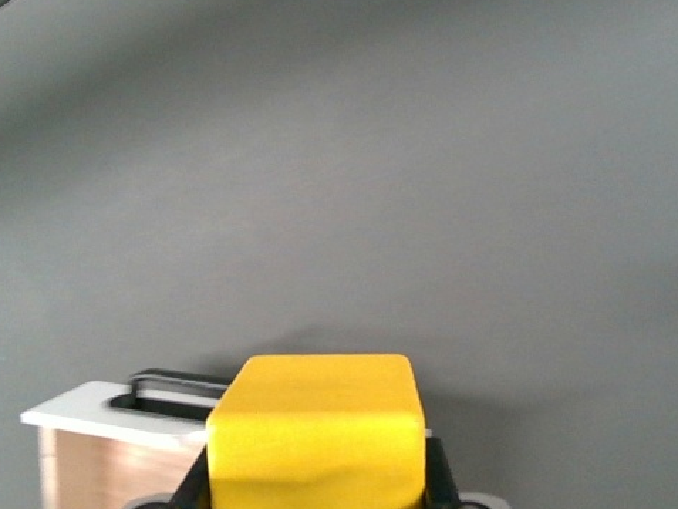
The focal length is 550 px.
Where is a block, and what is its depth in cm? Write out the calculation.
Location: (314, 437)
Edges: (211, 481), (424, 481)
Span in the image = 424 − 211 = 213 px
Real span ≈ 4.7 cm
Distance from the camera = focal length × real span ÷ span in the image = 550 × 4.7 ÷ 213 = 12.1 cm
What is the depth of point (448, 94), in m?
0.475
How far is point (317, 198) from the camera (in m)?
0.523
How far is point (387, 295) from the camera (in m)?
0.527
